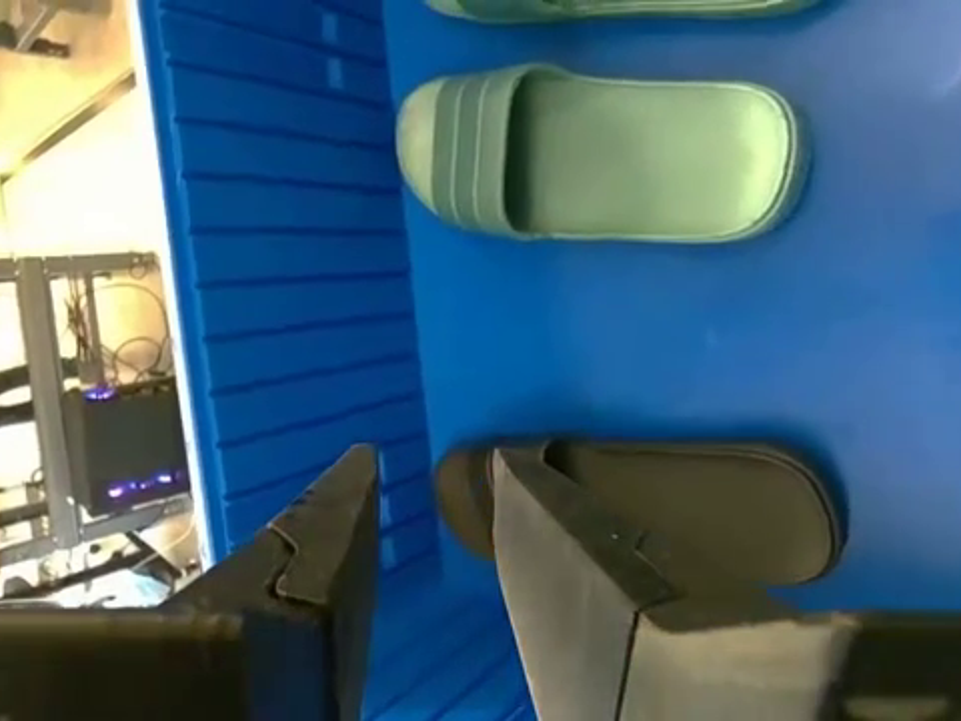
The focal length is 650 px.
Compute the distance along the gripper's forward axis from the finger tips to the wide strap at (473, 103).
12.7 inches
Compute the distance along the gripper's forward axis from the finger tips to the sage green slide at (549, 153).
12.0 inches
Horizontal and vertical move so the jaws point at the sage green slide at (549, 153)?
3.3 inches right, 1.7 inches up
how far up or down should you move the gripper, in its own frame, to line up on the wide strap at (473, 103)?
2.8 inches up
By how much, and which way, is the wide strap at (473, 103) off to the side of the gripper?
1.6 inches right
